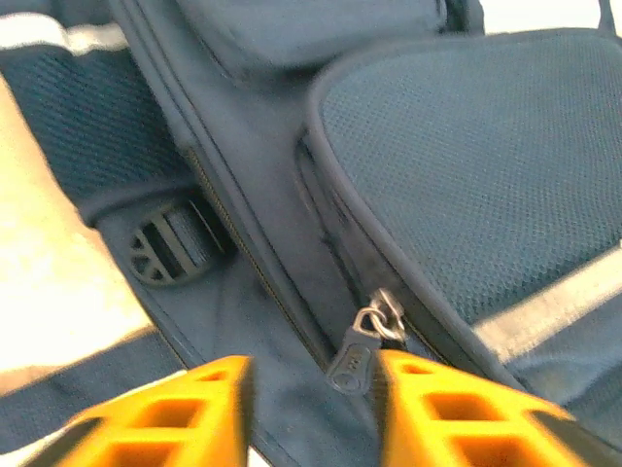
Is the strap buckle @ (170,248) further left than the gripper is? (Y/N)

Y

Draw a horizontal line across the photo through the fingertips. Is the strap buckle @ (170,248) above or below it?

above

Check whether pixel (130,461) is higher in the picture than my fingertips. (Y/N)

N

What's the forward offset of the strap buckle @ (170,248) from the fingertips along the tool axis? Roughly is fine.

0.08 meters

